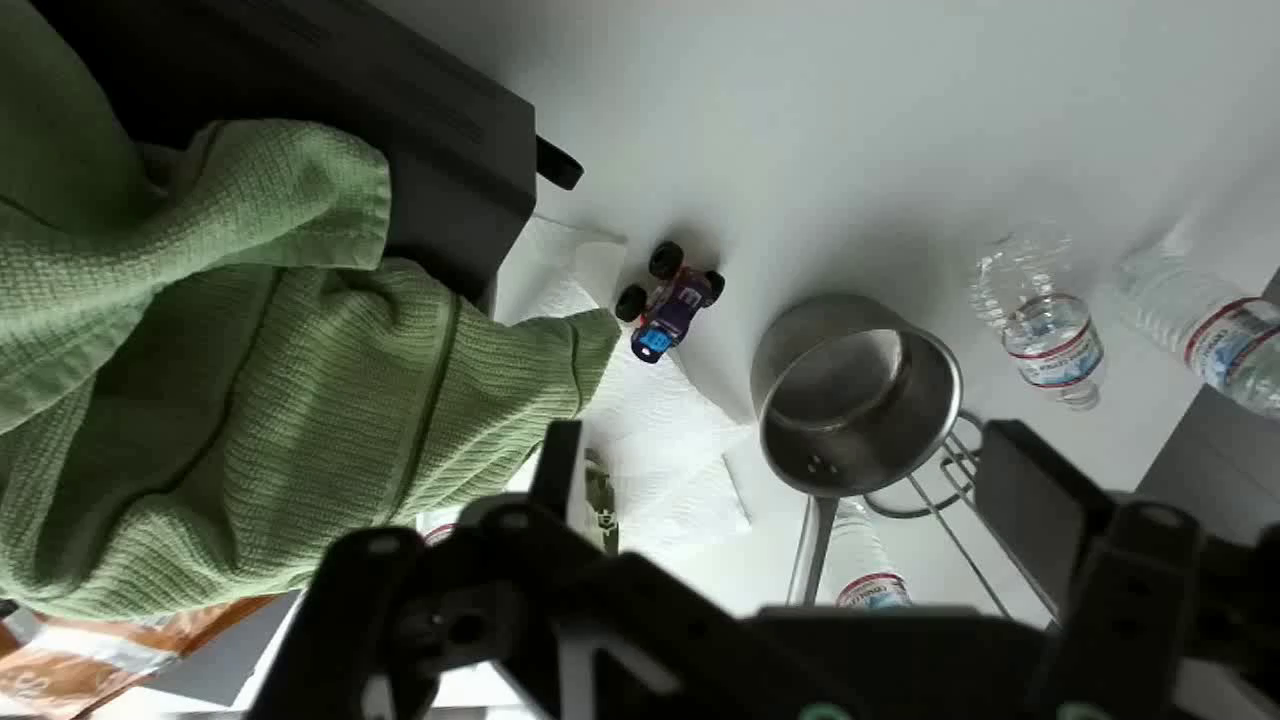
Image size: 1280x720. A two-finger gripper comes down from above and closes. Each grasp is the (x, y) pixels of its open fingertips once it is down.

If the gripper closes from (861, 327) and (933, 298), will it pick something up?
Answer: No

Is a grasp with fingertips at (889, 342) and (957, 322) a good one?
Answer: No

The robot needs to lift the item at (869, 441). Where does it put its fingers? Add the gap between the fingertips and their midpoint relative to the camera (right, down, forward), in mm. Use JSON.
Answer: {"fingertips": [[897, 357], [949, 306]], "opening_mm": 52, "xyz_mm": [209, -22, 548]}

